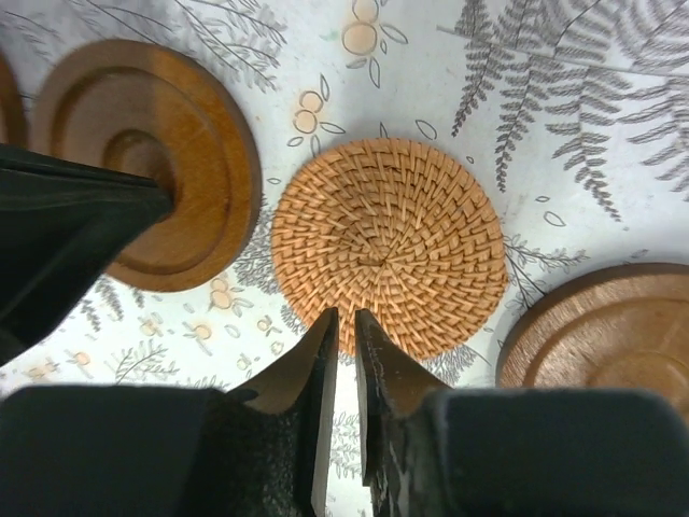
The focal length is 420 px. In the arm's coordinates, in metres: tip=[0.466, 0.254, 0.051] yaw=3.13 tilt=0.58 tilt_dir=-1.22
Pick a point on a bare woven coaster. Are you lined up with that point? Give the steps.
Bare woven coaster: pixel (385, 228)
Where the gripper would land: (364, 282)
Offset right in the image: about 0.009 m
Offset up in the image: about 0.024 m
Image right, in the arm's axes = (cos(yaw), sin(yaw)) = (cos(3.13), sin(3.13)) = (-1.000, 0.012)
Image up, in the arm's axes = (-sin(yaw), cos(yaw)) = (-0.012, -1.000)
Move = offset right * image right + offset up * image up = 0.009 * (-1.000, 0.012) + 0.024 * (-0.012, -1.000) = (-0.009, -0.024) m
Target = tip + move = (0.466, 0.254) + (-0.009, -0.024) = (0.457, 0.230) m
Distance to move = sqrt((-0.009)^2 + (-0.024)^2) = 0.026 m
Lined up (within 0.02 m)? 0.026 >= 0.02, so no
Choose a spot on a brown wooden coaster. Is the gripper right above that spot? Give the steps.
Brown wooden coaster: pixel (13, 123)
Where the gripper would land: (364, 282)
Offset right in the image: about -0.165 m
Offset up in the image: about 0.065 m
Image right, in the arm's axes = (cos(yaw), sin(yaw)) = (cos(3.13), sin(3.13)) = (-1.000, 0.012)
Image up, in the arm's axes = (-sin(yaw), cos(yaw)) = (-0.012, -1.000)
Move = offset right * image right + offset up * image up = -0.165 * (-1.000, 0.012) + 0.065 * (-0.012, -1.000) = (0.164, -0.067) m
Target = tip + move = (0.466, 0.254) + (0.164, -0.067) = (0.630, 0.187) m
Distance to move = sqrt(0.164^2 + (-0.067)^2) = 0.177 m
Lined up (within 0.02 m)? 0.177 >= 0.02, so no
